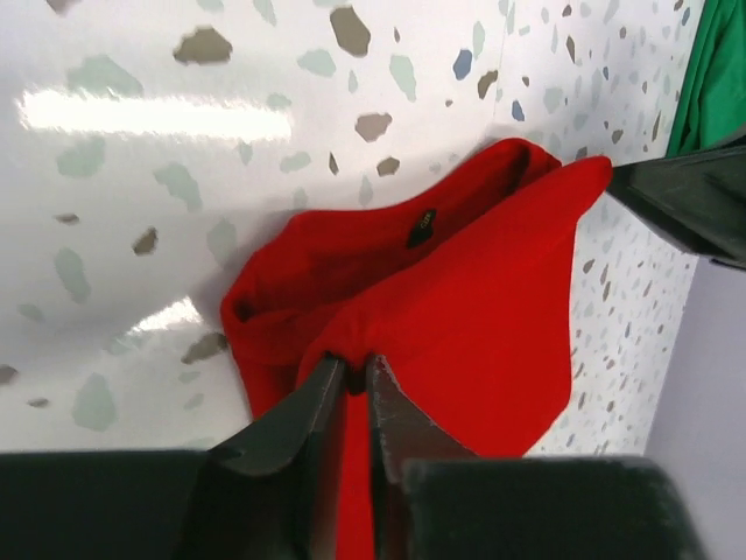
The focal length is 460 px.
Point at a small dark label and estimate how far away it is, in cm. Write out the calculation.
Pixel: (421, 232)
Opposite edges: (411, 247), (435, 213)
Apparent size = √((435 - 411)² + (247 - 213)²) = 42 px
Real size ≈ 2.2 cm
Depth = focal length · real size / apparent size = 460 · 2.2 / 42 = 24.1 cm
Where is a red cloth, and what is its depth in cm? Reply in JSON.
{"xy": [436, 286], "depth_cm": 17.2}
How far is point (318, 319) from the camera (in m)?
0.167
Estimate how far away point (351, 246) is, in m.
0.205
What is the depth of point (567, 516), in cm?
3.1
